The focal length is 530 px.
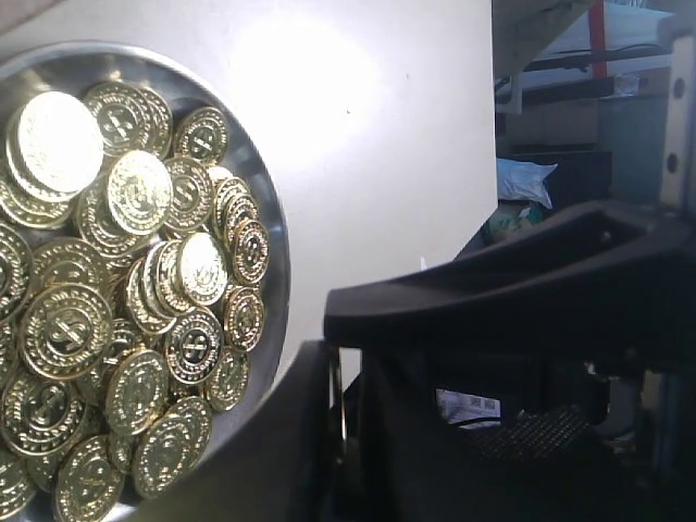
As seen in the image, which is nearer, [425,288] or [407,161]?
[425,288]

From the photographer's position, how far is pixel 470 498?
0.06 metres

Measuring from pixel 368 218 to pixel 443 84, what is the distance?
0.811 ft

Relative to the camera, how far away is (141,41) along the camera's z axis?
0.757 ft

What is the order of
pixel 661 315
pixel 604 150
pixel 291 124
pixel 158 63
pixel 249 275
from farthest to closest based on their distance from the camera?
pixel 604 150
pixel 291 124
pixel 249 275
pixel 158 63
pixel 661 315

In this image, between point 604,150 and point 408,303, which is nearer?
point 408,303

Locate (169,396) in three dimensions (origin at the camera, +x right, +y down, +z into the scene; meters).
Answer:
(-0.079, 0.071, 0.240)

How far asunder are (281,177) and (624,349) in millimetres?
248

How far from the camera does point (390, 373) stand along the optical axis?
99 millimetres

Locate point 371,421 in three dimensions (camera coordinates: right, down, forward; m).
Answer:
(0.005, 0.036, 0.104)

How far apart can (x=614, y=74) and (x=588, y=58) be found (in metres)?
0.14

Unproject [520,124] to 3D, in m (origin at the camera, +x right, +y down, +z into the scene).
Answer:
(1.023, -0.658, 3.154)

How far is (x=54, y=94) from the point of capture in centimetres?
18.9

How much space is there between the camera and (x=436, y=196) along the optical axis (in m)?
0.59

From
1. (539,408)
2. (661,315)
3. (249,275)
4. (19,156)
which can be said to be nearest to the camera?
(661,315)

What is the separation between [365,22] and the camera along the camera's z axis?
42.7cm

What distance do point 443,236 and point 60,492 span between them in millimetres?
483

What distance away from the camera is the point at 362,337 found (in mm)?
110

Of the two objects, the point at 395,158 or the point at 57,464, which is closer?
the point at 57,464

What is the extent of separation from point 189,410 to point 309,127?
0.626 ft

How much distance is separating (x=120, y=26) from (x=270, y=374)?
19.0 cm

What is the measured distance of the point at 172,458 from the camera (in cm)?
23.9

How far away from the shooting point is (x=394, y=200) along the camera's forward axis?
0.49 meters
